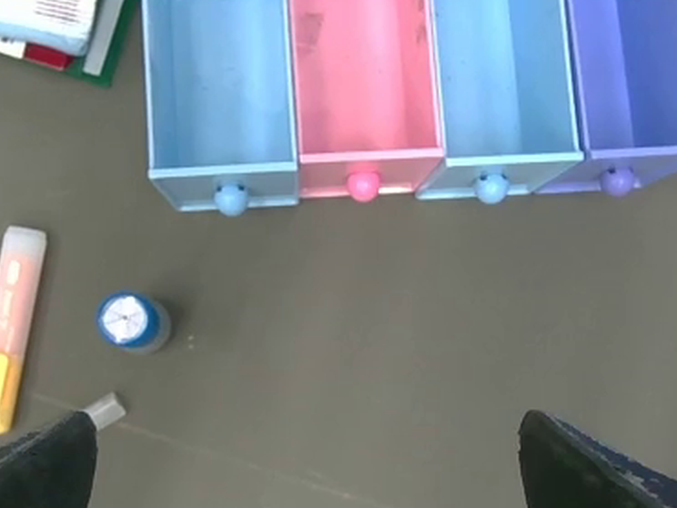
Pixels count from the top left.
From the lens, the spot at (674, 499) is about nine centimetres away.
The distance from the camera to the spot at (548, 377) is forty-four centimetres.
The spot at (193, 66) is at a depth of forty-four centimetres.
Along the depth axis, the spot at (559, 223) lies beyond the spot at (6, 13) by six centimetres.
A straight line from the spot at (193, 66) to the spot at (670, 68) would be twenty-eight centimetres long.
